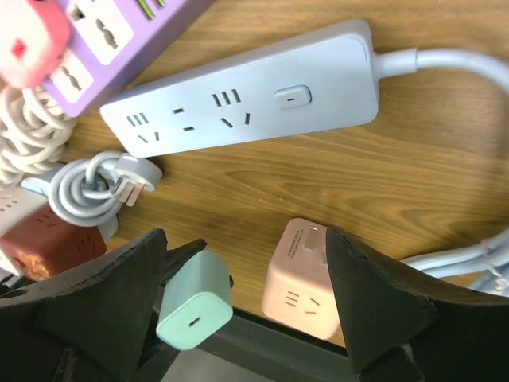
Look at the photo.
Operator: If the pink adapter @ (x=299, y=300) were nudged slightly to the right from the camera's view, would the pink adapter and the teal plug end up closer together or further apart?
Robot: further apart
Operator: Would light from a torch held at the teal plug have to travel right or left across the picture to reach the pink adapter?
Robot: right
